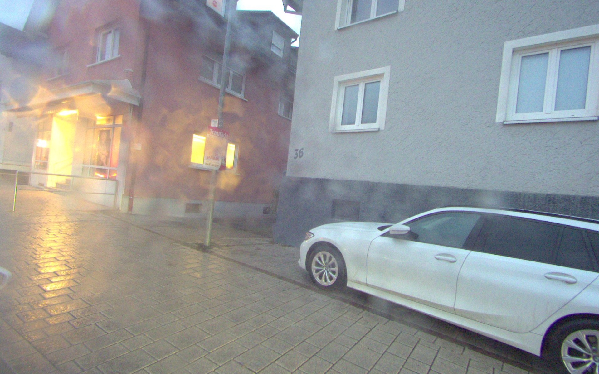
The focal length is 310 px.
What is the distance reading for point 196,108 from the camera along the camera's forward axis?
11.5 meters

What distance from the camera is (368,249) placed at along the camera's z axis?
3938 mm

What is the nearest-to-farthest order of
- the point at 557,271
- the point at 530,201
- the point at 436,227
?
the point at 557,271, the point at 436,227, the point at 530,201

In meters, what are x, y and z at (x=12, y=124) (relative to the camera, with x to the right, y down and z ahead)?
(-15.75, -3.71, 16.83)

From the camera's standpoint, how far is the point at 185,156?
11.3 meters

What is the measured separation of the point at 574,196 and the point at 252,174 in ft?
38.3

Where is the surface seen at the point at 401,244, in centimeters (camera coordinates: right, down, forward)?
(122, 58, 372)

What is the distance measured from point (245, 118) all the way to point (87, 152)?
6.08 meters

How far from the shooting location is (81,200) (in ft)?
35.2

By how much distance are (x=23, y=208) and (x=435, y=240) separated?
10093 millimetres

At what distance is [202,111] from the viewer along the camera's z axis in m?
11.7

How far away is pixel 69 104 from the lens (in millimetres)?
10244

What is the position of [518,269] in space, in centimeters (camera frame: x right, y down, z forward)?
(209, 69, 297)

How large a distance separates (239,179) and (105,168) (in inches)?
199

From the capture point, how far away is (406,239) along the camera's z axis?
3.66m

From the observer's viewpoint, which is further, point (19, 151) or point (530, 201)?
point (19, 151)

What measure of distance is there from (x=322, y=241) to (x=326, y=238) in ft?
0.27

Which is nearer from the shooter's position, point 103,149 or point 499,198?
point 499,198

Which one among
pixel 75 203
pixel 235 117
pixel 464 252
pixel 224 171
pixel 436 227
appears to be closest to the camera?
pixel 464 252

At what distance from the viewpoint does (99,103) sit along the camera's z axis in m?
9.09

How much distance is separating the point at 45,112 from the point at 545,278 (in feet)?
50.1

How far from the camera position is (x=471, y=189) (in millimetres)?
5202

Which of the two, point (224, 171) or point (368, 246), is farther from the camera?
point (224, 171)
